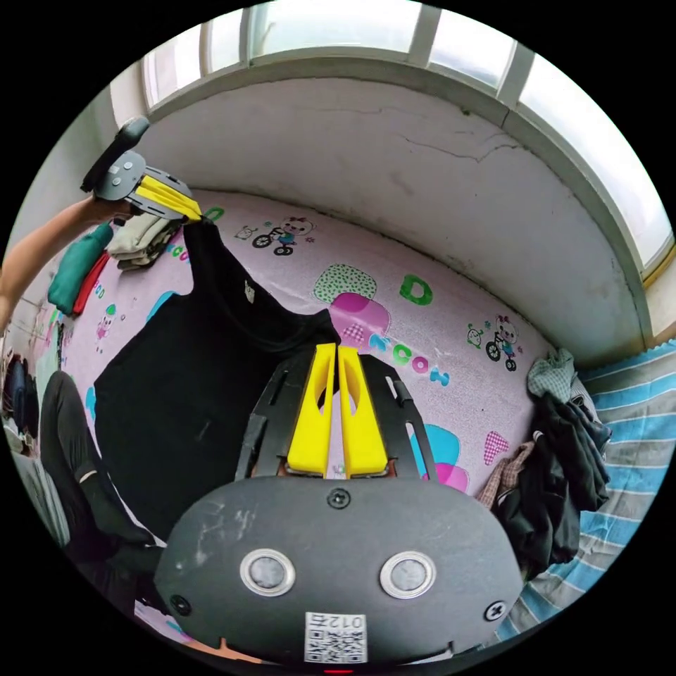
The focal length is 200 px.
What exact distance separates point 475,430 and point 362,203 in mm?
721

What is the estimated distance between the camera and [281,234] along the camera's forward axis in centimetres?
54.6

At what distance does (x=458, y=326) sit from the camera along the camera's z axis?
1.641 feet

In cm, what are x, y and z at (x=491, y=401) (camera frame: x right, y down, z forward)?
(42.3, 15.6, 44.0)

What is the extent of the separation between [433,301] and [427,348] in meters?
0.149

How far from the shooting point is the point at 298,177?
498mm

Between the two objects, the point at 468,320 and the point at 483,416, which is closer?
the point at 483,416

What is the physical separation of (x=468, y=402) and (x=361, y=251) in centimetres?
51.5

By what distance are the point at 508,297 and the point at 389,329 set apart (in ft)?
1.627

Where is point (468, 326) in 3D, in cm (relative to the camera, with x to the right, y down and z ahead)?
(38.0, -5.4, 50.5)

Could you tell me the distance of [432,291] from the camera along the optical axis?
528 mm

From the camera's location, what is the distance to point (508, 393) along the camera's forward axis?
452 mm

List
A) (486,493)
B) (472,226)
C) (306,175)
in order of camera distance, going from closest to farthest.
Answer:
(486,493) < (472,226) < (306,175)

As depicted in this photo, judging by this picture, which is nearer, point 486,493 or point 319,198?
point 486,493

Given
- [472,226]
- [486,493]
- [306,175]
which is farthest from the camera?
[306,175]

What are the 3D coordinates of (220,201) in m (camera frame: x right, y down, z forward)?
(-0.488, -0.588, 0.595)

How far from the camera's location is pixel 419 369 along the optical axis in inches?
17.63

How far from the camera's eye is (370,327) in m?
0.470

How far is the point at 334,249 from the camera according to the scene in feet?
1.773

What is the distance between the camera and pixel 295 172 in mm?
483

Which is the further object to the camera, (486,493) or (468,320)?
(468,320)

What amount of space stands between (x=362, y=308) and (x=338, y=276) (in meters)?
0.115

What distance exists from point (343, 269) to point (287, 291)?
0.538 ft
